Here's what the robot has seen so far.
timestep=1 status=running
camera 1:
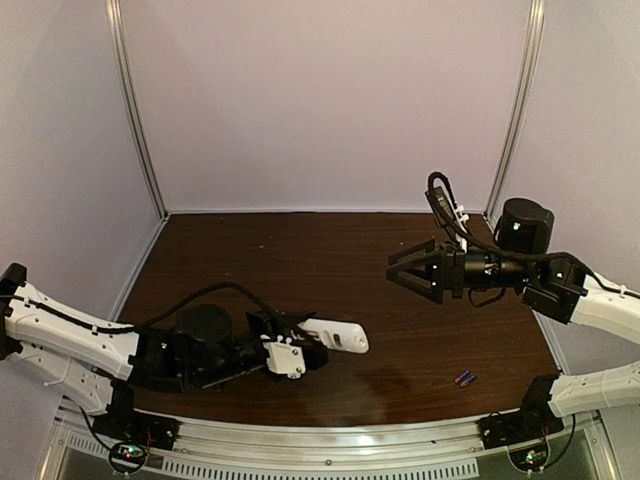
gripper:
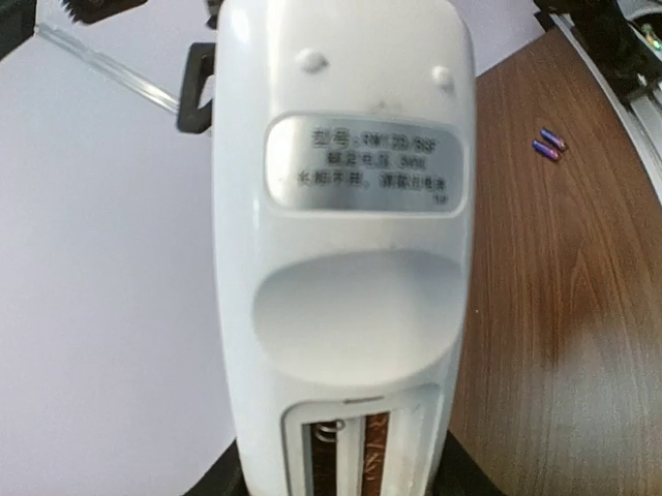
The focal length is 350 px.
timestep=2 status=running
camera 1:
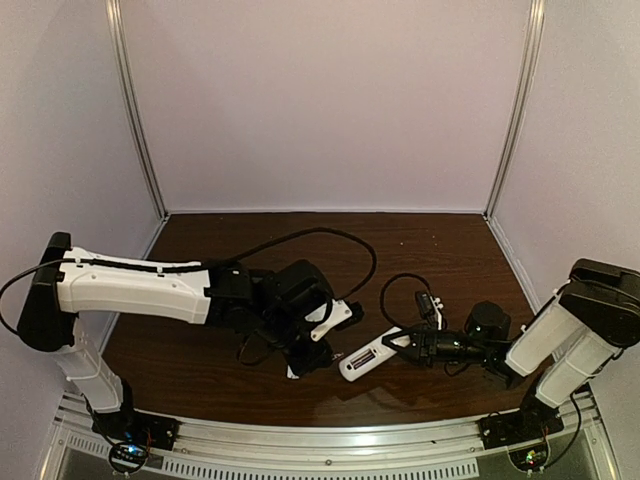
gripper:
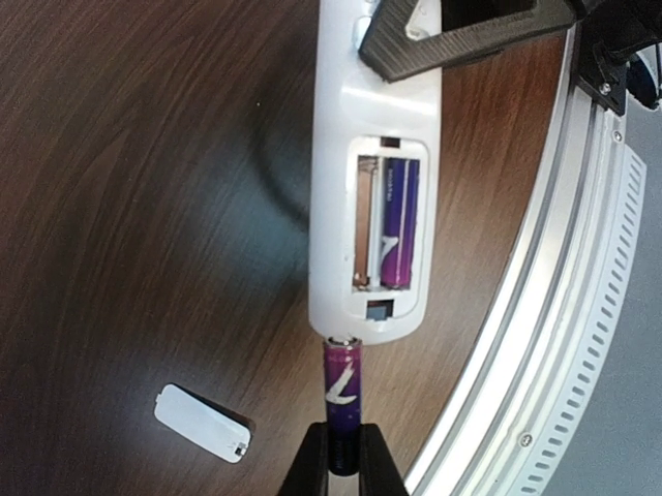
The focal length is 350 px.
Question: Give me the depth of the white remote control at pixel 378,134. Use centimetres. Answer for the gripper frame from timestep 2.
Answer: 10.3 cm

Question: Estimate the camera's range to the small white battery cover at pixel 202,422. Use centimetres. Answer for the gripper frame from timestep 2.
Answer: 18.2 cm

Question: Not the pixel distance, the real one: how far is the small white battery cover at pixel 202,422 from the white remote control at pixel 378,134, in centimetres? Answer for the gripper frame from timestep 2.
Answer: 18.3 cm

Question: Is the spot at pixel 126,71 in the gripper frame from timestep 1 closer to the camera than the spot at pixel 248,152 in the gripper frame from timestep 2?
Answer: No

